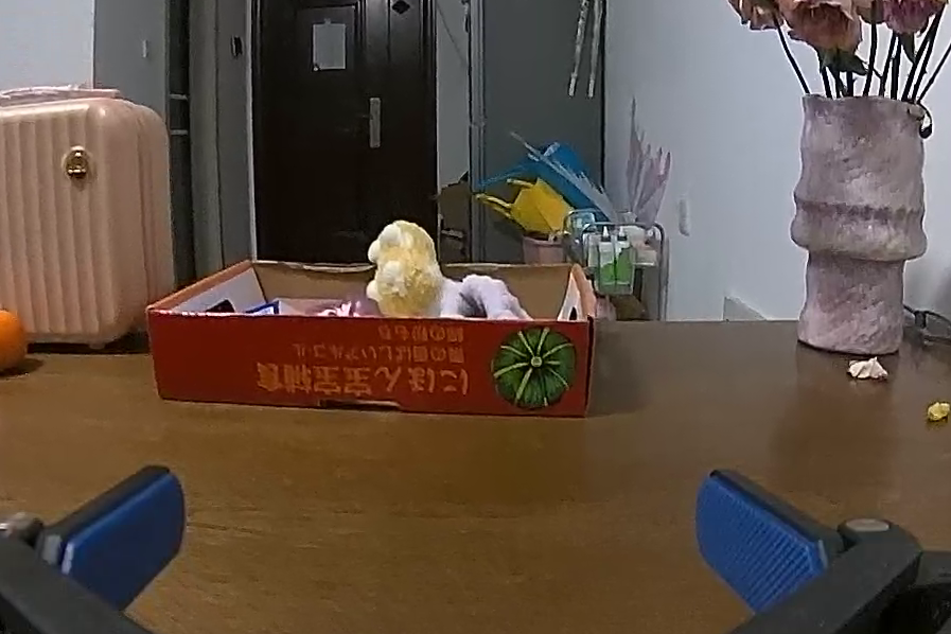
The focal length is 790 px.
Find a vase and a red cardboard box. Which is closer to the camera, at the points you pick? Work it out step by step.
Vase: pixel (862, 148), depth ≈ 63.0 cm
Red cardboard box: pixel (214, 349), depth ≈ 56.4 cm
Compare the depths: 56.4 < 63.0
Closer: red cardboard box
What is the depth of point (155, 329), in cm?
56.6
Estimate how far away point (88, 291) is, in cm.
68.6
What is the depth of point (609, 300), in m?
2.296
